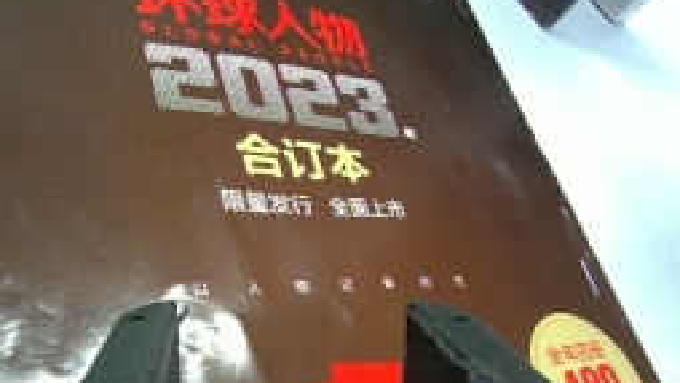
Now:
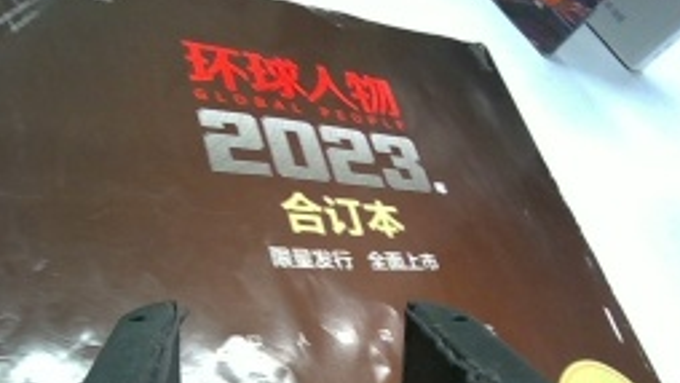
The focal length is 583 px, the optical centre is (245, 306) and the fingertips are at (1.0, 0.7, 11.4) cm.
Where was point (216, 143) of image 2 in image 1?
[163, 79]
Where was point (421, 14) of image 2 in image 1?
out of view
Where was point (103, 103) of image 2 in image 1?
[35, 31]
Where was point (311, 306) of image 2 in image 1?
[265, 253]
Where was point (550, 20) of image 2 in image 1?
out of view
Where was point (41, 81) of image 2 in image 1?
out of view
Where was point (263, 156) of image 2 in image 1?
[216, 94]
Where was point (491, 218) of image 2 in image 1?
[463, 165]
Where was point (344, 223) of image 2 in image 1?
[303, 167]
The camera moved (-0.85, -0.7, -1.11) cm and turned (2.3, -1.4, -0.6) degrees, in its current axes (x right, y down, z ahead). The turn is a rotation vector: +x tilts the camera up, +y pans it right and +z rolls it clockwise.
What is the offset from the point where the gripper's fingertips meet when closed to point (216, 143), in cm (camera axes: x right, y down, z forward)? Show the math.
In image 1: (163, 79)
Lens distortion: small
Without the rotation = (163, 79) rotated by (-2.3, 1.4, 0.6) degrees = (181, 105)
Shift in y = 105 - 143 = -38 px
Pixels from centre = 105 - 306 = -201 px
Depth = (focal length × move down - pixels from centre × move ahead) / shift = (583 × (-0.7) - (-201) × (-1.11)) / (-38) = (-408.1 - 223.11) / (-38) = -631.21 / (-38) = 16.6 cm
Right of the camera = (x - centre x) × depth / focal length = (216 - 245) × 16.6 / 583 = -0.8 cm
Down from the camera = (y - centre y) × depth / focal length = (143 - 306) × 16.6 / 583 = -4.6 cm
From the fingertips = (right, down, depth) - fingertips = (-0.8, -4.6, 16.6) - (1.0, 0.7, 11.4) = (-1.8, -5.3, 5.2) cm
Between the fingers? no
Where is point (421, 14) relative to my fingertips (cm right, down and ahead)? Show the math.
In image 1: out of view, so can't triangulate
Estimated depth ≈ 25.4 cm
Right of the camera = (x - centre x) × depth / focal length = (421 - 245) × 25.4 / 583 = 7.7 cm
Down from the camera = (y - centre y) × depth / focal length = (14 - 306) × 25.4 / 583 = -12.7 cm
From the fingertips = (right, down, depth) - fingertips = (7.7, -12.7, 25.4) - (1.0, 0.7, 11.4) = (6.7, -13.4, 14.0) cm
Between the fingers? no
